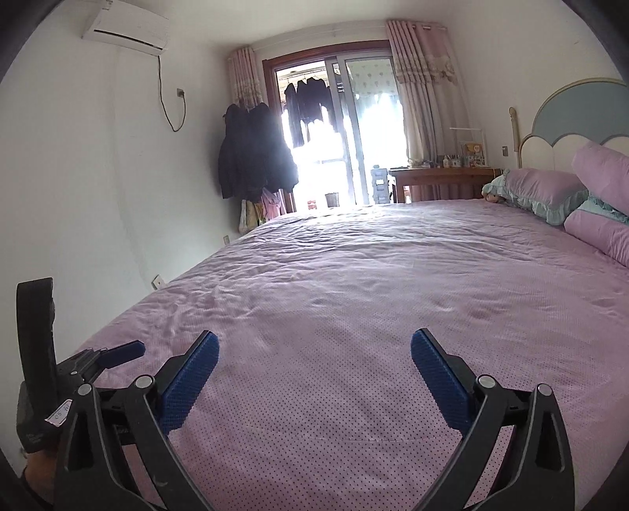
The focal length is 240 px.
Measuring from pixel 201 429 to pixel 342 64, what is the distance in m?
3.103

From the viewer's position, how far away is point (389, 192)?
210.7 centimetres

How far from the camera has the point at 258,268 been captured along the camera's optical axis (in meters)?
0.671

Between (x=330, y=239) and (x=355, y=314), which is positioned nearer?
(x=355, y=314)

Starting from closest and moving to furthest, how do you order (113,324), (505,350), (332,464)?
(332,464) < (505,350) < (113,324)

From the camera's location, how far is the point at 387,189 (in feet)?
6.934

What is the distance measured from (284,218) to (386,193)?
1.144m

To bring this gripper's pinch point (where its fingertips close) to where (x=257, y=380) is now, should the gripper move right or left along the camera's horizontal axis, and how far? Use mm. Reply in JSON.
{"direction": "left", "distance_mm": 72}

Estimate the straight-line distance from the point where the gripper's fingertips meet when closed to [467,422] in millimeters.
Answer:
91

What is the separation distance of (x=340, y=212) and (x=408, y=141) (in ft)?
4.710

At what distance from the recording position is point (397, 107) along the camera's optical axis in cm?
214.3

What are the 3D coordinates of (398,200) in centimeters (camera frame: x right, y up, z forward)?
(73.4, 55.2, 195.3)

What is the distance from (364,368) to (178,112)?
7.088 ft

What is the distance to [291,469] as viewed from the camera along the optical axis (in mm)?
157

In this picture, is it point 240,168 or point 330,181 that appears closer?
point 240,168

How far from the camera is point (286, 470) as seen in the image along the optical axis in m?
0.157

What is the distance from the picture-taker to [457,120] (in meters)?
1.867

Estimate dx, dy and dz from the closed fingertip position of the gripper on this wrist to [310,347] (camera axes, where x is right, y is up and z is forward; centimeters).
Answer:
(-0.5, -8.0, 19.5)

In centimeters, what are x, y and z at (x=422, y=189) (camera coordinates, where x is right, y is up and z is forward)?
(112.8, 78.0, 224.1)

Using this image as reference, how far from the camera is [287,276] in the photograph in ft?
1.928

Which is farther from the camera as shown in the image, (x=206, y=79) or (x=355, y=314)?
(x=206, y=79)

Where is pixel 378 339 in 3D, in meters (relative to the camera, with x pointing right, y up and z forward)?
(0.091, -0.105, 0.319)

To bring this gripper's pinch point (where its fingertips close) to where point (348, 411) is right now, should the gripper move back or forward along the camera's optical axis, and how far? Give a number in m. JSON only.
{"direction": "forward", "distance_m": 0.087}

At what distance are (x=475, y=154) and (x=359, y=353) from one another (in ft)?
8.376

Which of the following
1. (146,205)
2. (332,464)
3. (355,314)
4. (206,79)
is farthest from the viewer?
(206,79)

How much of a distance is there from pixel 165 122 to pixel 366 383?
2028 millimetres

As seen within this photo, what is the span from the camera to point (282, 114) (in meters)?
2.648
